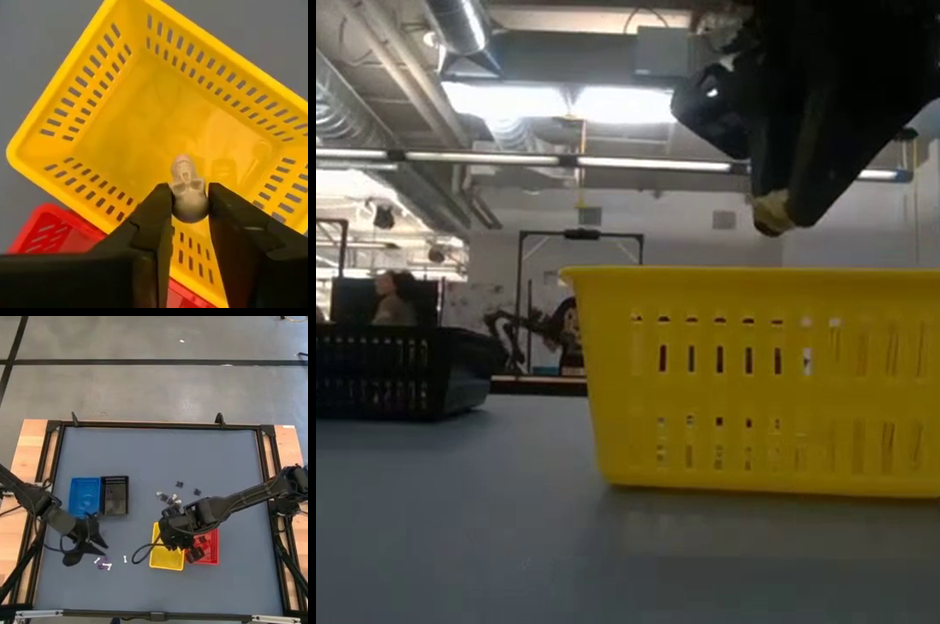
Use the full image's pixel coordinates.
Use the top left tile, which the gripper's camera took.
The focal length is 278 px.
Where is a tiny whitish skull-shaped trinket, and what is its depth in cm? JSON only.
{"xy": [188, 193], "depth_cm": 10.0}
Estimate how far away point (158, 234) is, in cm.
6.8
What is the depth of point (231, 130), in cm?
19.9
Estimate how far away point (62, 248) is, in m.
0.202
